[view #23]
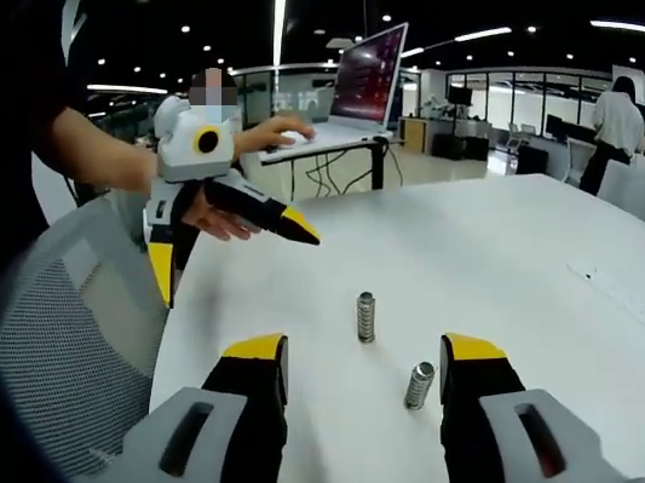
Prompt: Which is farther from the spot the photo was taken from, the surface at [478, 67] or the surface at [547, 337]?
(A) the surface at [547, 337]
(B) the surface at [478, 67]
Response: B

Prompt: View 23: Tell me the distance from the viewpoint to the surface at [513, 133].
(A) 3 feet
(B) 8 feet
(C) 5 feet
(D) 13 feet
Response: D

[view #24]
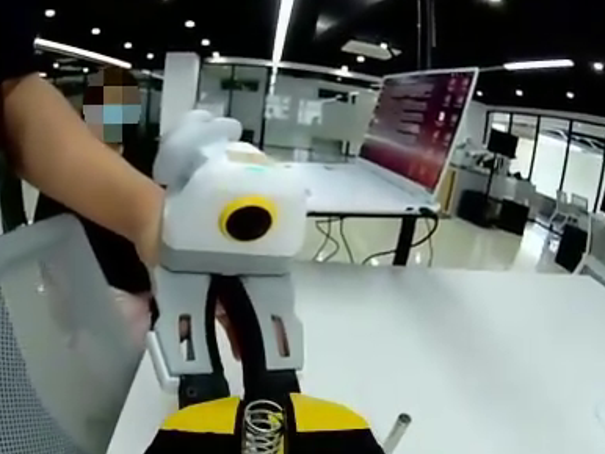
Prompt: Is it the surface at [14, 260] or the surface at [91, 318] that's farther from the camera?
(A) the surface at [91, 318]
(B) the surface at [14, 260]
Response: A

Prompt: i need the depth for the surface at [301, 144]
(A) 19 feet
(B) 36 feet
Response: A

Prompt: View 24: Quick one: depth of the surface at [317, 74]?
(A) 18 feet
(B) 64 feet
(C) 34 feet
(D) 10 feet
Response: A

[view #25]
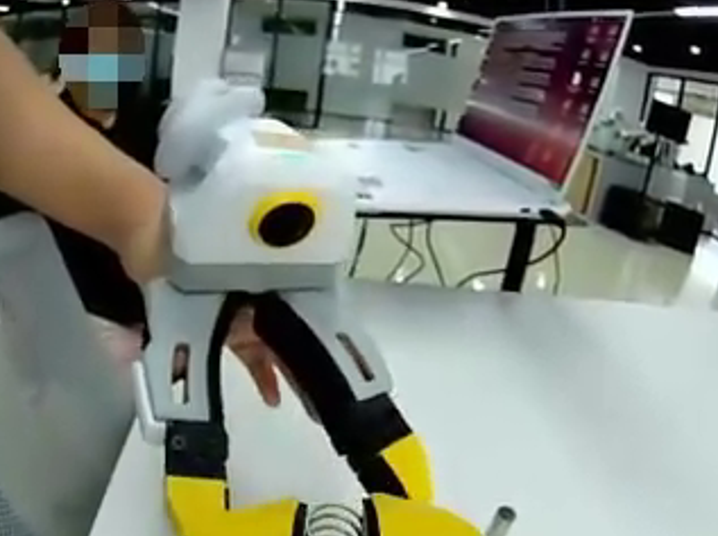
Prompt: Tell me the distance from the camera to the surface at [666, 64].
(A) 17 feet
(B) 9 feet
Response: A

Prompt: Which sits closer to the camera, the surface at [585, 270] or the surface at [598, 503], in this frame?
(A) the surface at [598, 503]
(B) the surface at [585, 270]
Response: A

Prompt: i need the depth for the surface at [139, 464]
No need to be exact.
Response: 1 foot

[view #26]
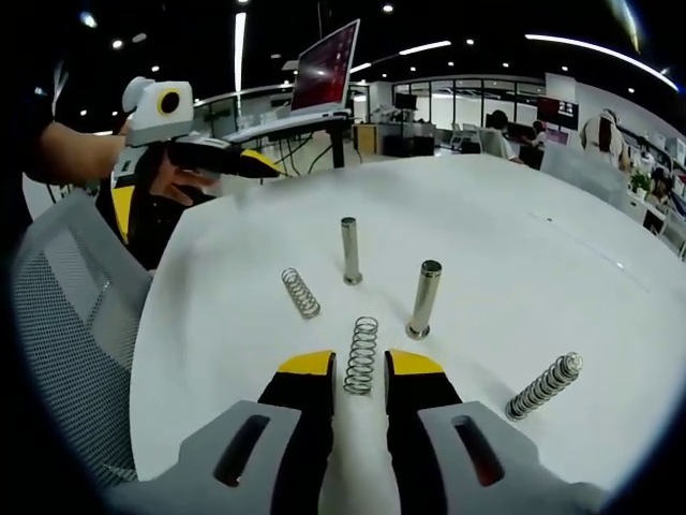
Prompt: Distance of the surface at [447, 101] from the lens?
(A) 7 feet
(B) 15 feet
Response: B

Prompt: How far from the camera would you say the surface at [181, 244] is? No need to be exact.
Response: 1 foot

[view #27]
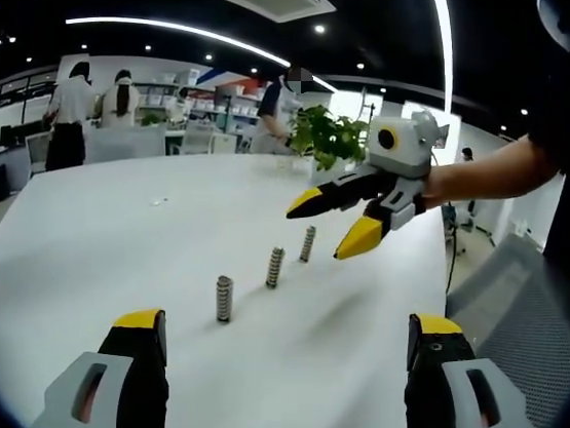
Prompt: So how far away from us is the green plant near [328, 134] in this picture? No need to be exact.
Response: 3 feet

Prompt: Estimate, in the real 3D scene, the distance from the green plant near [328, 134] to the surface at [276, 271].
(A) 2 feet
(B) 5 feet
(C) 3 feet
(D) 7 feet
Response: A

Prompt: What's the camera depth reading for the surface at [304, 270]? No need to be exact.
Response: 1 foot

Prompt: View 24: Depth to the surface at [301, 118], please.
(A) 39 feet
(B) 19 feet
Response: B

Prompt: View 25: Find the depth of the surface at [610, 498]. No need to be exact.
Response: 1 foot

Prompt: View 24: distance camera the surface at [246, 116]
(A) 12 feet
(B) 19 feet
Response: B

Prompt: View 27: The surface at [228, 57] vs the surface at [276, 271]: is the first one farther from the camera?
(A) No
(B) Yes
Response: B

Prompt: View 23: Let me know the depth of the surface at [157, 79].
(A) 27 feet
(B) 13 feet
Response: B

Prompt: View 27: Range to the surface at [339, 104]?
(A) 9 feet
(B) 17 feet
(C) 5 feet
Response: B

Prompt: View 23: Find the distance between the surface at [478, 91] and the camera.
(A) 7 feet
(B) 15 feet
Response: B

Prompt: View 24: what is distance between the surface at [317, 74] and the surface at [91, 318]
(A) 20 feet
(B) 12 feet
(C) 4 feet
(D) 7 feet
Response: A

